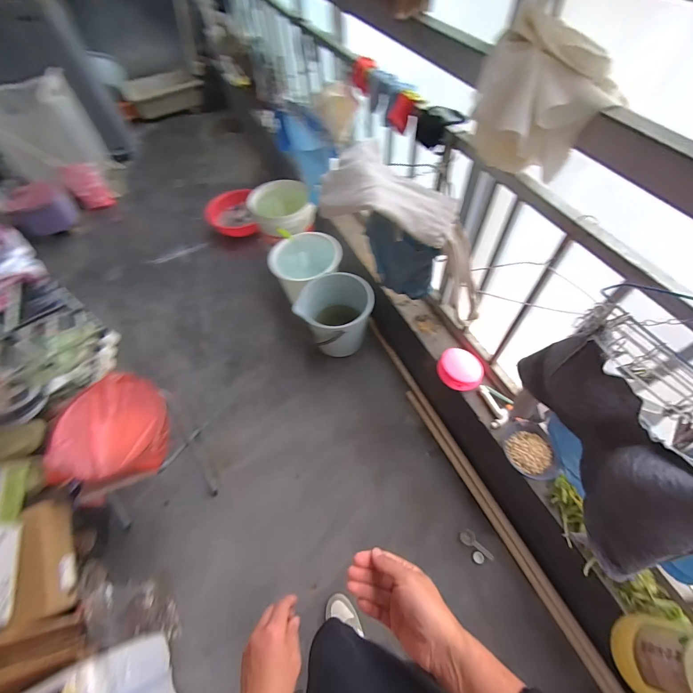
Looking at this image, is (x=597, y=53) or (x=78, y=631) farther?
(x=78, y=631)

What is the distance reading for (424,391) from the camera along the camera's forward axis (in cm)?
140.3

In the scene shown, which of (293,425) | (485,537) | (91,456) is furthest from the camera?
(293,425)

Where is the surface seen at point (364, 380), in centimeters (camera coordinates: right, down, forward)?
(7.7, 14.0, 139.7)

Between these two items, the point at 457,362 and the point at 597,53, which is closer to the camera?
the point at 597,53

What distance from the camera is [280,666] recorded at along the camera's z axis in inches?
15.42

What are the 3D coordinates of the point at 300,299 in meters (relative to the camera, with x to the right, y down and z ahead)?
(-0.184, -0.191, 1.347)

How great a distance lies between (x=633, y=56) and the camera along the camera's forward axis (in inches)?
20.22

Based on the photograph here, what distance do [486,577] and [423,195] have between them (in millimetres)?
1111

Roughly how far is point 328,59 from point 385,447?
1.395 metres

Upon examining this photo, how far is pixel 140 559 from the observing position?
1.090 meters

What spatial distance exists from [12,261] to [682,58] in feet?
5.673

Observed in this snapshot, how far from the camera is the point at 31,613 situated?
785mm

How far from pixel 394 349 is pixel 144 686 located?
124.1 centimetres

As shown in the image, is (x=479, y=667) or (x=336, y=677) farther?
(x=336, y=677)

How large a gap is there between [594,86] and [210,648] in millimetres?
1526

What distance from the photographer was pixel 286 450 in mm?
1249

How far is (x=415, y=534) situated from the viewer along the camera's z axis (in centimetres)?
112.0

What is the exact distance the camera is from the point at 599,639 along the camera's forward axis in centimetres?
91.7

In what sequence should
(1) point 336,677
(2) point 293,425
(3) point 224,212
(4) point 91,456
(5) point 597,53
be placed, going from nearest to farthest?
(5) point 597,53
(1) point 336,677
(4) point 91,456
(2) point 293,425
(3) point 224,212

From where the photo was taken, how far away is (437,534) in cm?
111.8

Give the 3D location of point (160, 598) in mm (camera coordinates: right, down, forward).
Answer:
(-571, 773, 1027)

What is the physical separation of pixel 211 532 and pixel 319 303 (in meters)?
0.905
